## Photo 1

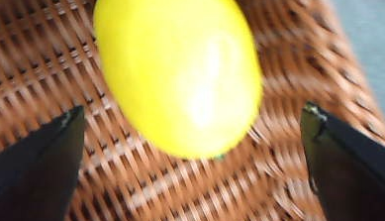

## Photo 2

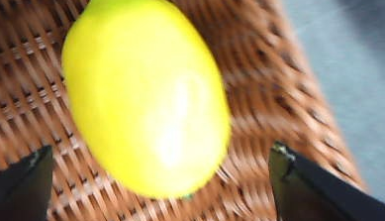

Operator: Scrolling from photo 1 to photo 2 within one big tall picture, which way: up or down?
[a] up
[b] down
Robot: a
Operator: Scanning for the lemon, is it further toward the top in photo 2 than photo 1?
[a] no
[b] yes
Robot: a
